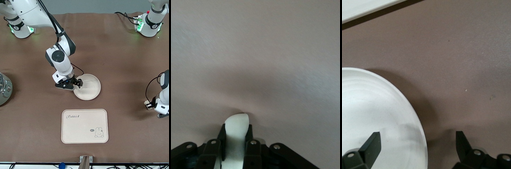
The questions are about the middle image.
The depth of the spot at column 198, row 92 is 0.15 metres.
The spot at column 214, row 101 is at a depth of 0.16 metres.
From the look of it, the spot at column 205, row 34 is 0.14 metres from the camera.
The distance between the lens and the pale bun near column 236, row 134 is 0.13 metres.
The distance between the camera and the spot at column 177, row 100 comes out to 0.15 metres.
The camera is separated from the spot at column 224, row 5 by 0.14 metres.
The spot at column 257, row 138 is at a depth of 0.16 metres.
